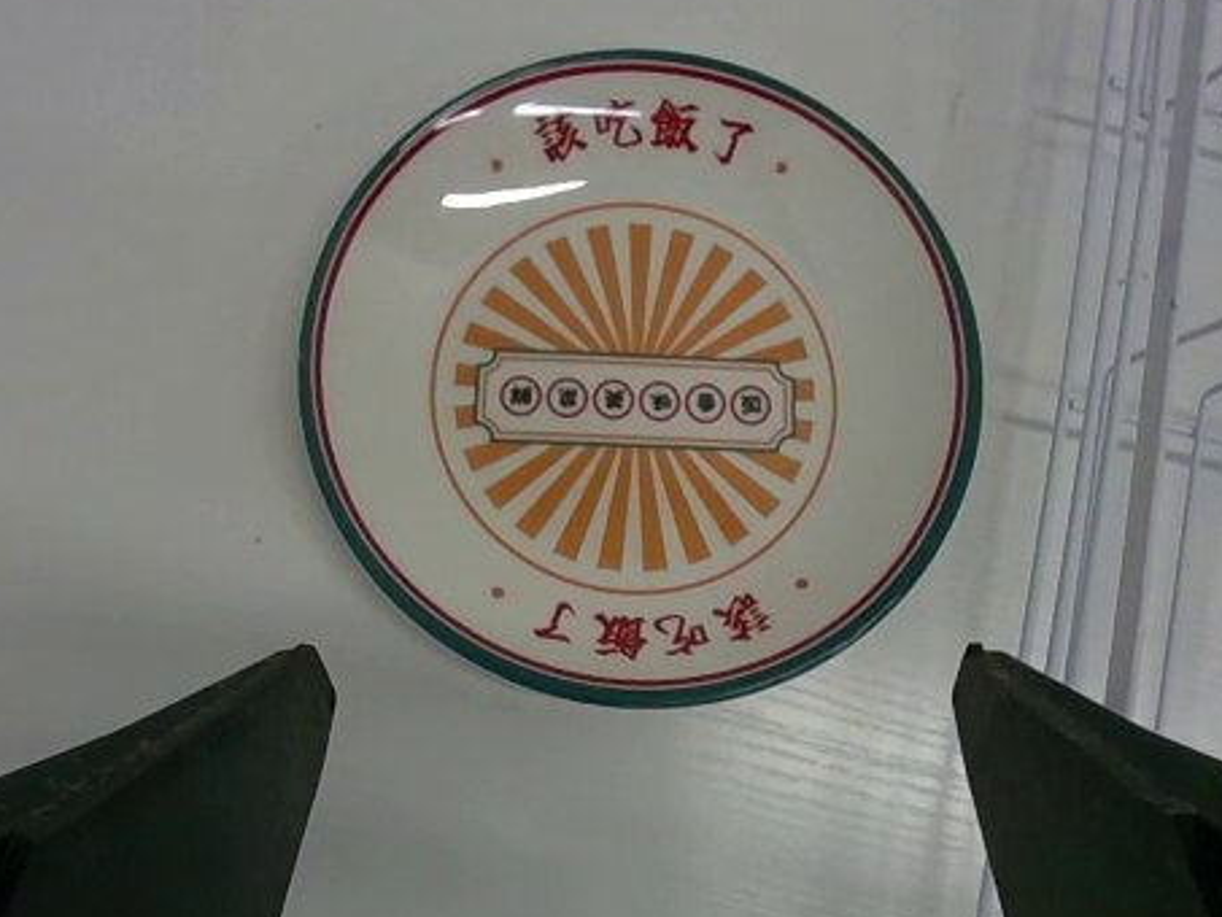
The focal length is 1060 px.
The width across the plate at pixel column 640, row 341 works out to 200 millimetres.
